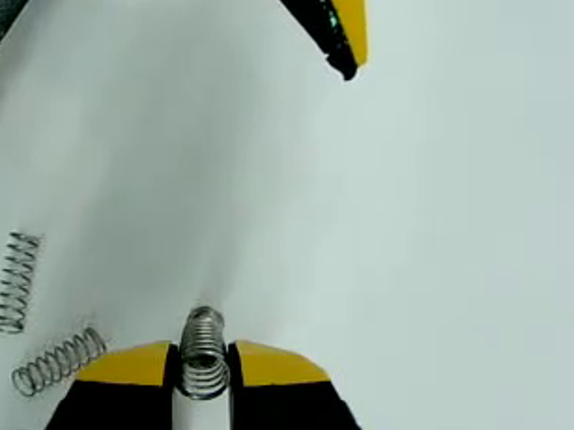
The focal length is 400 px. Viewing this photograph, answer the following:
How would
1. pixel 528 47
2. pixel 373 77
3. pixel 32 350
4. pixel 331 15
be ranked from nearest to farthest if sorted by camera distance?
pixel 331 15
pixel 32 350
pixel 373 77
pixel 528 47

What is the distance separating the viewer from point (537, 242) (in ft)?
0.742

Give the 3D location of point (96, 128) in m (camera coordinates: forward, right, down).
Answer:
(0.184, -0.098, -0.044)

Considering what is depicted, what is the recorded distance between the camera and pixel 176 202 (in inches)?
7.39

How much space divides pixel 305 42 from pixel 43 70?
0.505ft

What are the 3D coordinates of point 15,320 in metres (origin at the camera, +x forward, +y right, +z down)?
(0.162, -0.133, 0.060)

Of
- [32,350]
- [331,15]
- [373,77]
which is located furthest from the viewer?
[373,77]

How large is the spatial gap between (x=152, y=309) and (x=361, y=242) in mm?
110

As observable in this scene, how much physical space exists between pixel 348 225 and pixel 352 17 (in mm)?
132

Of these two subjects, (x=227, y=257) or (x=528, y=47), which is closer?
(x=227, y=257)

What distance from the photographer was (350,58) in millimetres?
87

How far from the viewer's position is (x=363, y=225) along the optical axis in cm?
20.4

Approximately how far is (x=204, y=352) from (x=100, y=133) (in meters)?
0.131

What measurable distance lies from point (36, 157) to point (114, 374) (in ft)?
0.486

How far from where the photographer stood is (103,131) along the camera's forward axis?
0.606 feet

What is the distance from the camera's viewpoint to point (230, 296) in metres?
0.187

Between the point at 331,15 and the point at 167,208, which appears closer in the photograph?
the point at 331,15

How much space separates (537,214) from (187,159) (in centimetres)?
22.6

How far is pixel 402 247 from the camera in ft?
0.678

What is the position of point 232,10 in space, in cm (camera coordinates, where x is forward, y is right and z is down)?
(20.7, -2.8, -11.9)

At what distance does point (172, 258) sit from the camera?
0.604 feet

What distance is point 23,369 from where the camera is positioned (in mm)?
156

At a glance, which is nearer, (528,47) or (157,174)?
(157,174)
